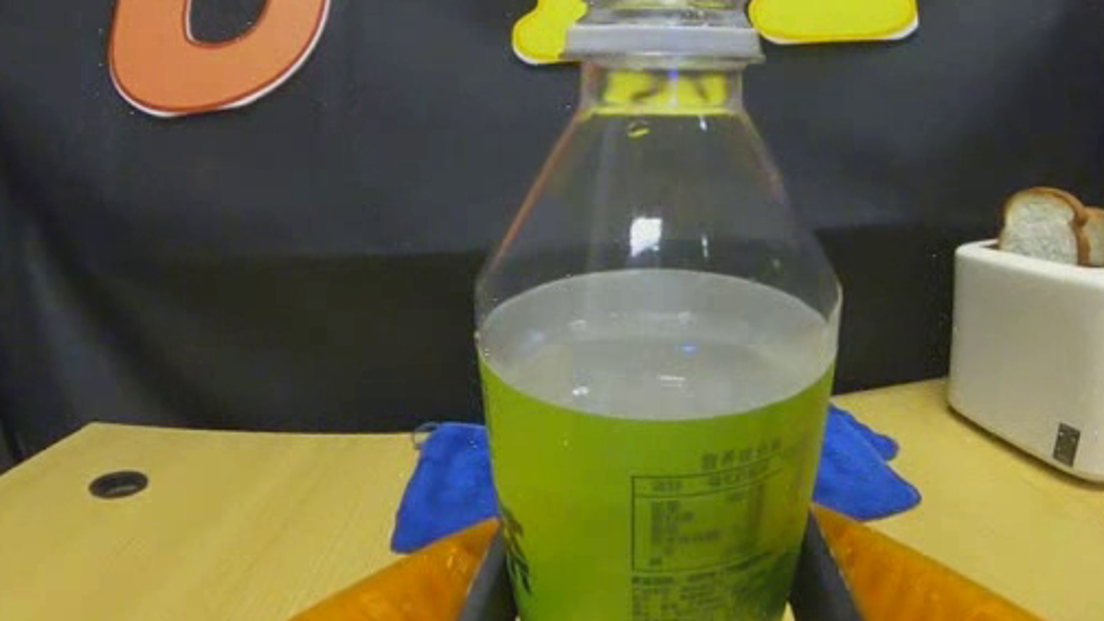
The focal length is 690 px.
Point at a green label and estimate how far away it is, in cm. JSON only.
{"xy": [648, 503], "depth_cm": 9.3}
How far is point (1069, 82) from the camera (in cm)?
52.5
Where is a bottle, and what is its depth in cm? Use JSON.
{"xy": [657, 284], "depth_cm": 9.6}
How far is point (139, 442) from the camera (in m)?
0.471
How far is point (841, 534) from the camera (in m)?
0.124
